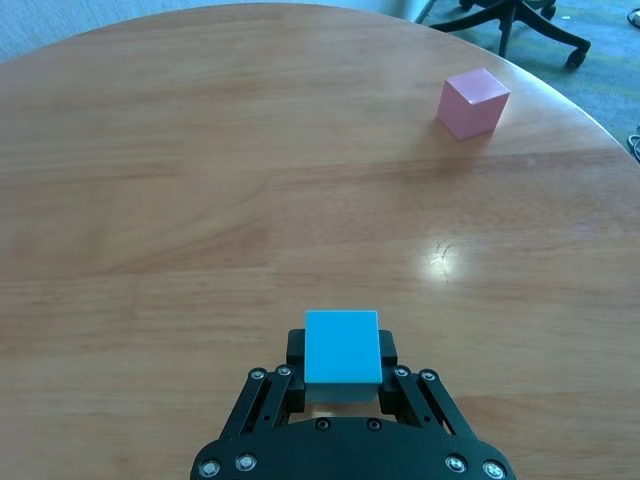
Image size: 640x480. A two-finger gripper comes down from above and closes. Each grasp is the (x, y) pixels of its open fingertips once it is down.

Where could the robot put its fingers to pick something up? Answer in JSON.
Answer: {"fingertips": [[420, 126], [513, 100]]}

